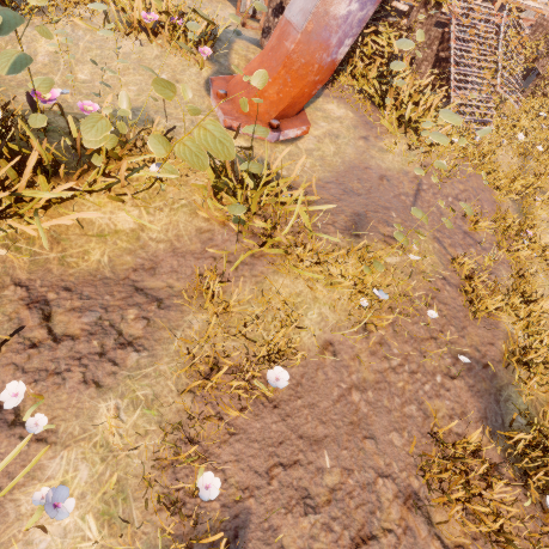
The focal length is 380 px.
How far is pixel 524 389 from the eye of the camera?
5842mm

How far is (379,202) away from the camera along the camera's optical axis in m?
8.08

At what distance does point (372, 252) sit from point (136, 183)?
4.21 meters

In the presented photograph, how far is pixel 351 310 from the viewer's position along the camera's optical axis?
592cm

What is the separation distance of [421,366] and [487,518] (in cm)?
185

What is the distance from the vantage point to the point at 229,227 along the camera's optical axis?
6421 mm

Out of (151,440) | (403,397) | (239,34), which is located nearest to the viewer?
(151,440)

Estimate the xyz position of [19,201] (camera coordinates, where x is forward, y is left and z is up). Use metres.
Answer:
(5.24, 3.41, 1.01)

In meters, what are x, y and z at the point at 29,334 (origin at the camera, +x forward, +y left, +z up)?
(4.56, 2.74, -0.64)

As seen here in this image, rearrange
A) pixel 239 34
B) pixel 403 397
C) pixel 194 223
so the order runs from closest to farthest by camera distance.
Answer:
pixel 403 397 < pixel 194 223 < pixel 239 34

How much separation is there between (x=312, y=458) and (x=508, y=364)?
11.7 feet

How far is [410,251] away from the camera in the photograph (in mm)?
7155

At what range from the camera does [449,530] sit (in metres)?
4.60

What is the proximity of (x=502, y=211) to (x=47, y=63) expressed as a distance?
37.9 feet

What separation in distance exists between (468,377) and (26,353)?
19.2ft

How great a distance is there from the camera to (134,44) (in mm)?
9117

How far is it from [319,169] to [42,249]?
5708 mm

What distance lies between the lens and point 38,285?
5.09m

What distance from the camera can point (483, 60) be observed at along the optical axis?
1107cm

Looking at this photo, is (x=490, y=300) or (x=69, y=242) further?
(x=490, y=300)

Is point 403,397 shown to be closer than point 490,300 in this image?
Yes

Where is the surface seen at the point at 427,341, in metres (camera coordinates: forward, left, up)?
(6.04, -2.42, -1.02)

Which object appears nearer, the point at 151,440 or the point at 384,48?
the point at 151,440
